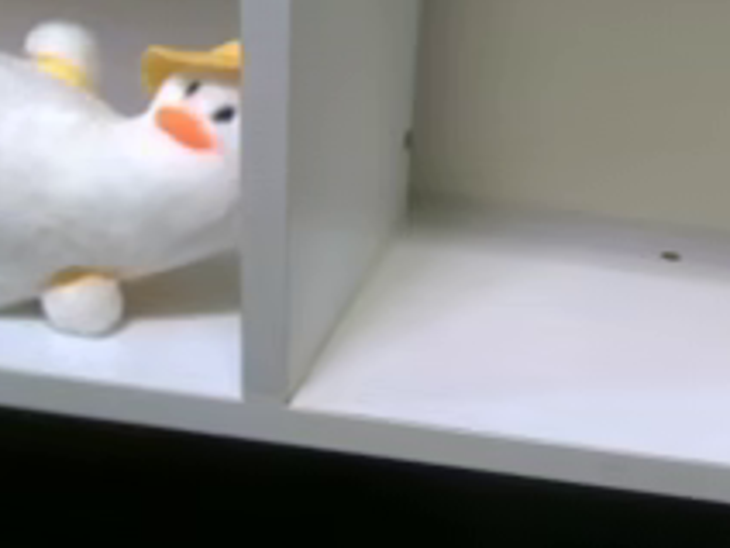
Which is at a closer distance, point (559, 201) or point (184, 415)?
point (184, 415)

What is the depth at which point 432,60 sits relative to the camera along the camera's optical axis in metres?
0.47

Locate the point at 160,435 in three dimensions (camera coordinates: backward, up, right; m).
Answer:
(-0.444, -0.062, -0.075)

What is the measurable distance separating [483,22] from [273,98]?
0.615 feet

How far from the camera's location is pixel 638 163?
465 mm

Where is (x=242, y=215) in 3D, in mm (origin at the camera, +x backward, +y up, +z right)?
(-307, 14, -30)

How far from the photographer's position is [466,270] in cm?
41.6

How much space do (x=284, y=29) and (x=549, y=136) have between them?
20.4 cm

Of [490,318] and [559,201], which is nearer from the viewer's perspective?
[490,318]

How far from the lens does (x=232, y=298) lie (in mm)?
376

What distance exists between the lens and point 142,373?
1.083ft

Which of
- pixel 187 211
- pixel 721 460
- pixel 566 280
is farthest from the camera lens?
pixel 566 280

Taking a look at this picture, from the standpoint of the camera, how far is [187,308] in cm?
36.9

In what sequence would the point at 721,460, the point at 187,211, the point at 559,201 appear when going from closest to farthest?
the point at 721,460
the point at 187,211
the point at 559,201

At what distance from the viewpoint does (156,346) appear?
34.6cm

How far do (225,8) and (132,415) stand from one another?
20.0 centimetres

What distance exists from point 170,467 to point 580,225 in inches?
7.42

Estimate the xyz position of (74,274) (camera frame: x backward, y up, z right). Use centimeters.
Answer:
(-35.1, -0.1, -8.2)

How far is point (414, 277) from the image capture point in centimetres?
41.0

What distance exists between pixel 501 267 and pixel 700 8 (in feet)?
0.43

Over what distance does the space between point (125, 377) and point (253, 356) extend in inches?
1.46

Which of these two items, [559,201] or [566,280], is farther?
[559,201]

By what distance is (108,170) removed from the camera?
1.115 feet
